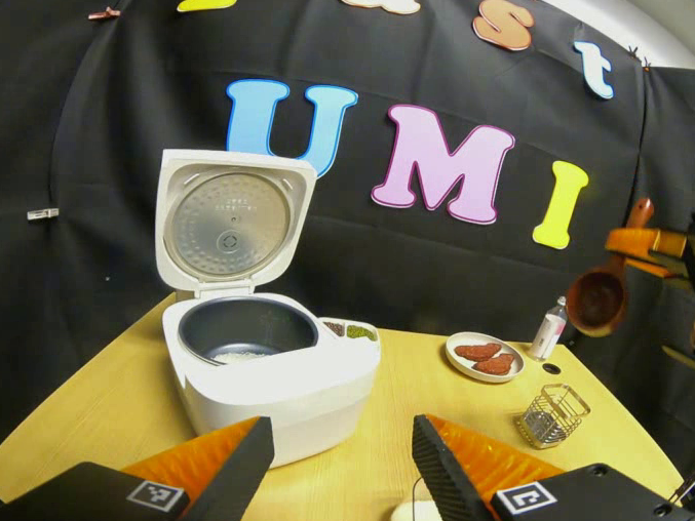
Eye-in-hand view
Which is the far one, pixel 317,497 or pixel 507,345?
pixel 507,345
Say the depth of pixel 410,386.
59.3 centimetres
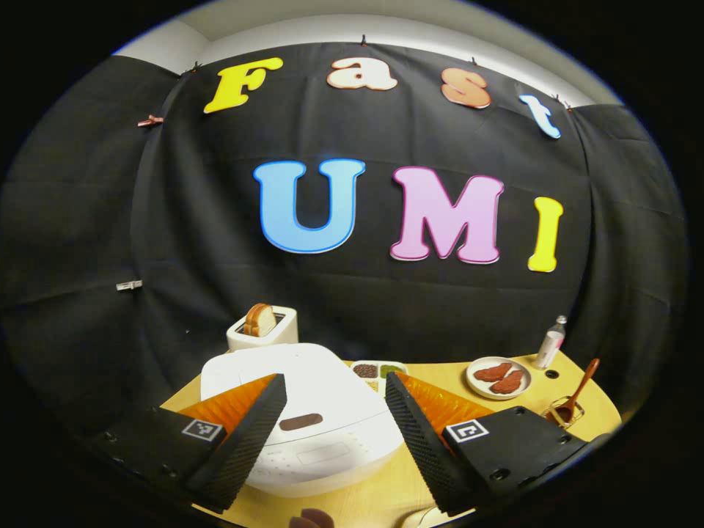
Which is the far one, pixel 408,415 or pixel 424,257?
pixel 424,257
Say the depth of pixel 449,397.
10.0 centimetres
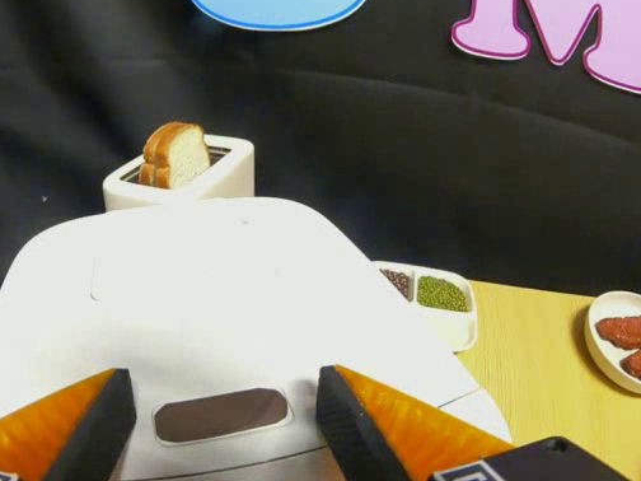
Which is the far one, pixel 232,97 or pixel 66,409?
pixel 232,97
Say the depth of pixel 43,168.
64.4 centimetres
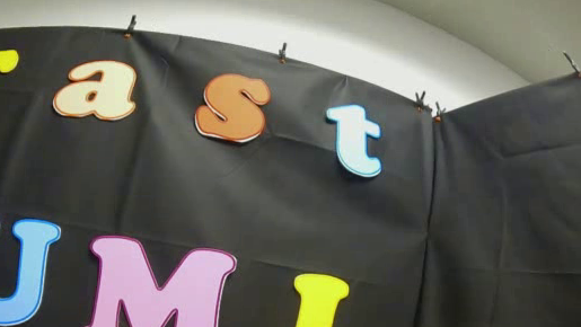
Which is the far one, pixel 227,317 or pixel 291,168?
pixel 291,168
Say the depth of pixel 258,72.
112.7 centimetres
